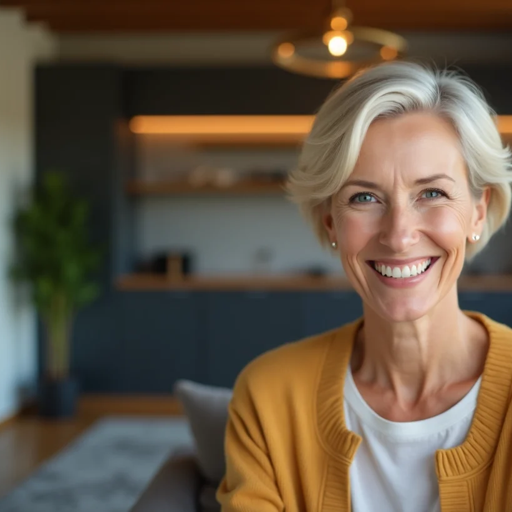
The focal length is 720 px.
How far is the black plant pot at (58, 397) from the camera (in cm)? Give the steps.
Opposite edges: (63, 378), (63, 417)
Actual size ≈ 28.5 cm
Size in pixels = 417 − 378 = 39 px
Depth = focal length × actual size ÷ size in pixels = 720 × 28.5 ÷ 39 = 526.2 cm
